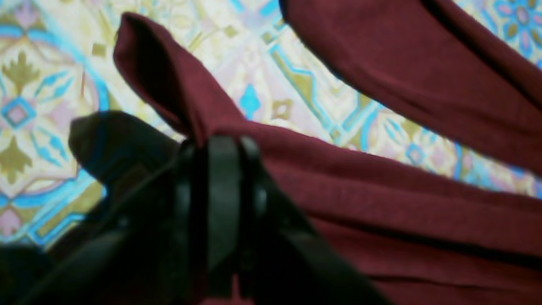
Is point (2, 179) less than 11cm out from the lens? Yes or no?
No.
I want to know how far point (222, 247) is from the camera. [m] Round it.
0.10m.
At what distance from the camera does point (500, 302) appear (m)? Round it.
0.25m.
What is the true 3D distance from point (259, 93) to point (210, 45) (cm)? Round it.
4cm.
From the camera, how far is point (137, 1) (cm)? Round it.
21cm.
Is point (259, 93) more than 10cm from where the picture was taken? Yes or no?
Yes.
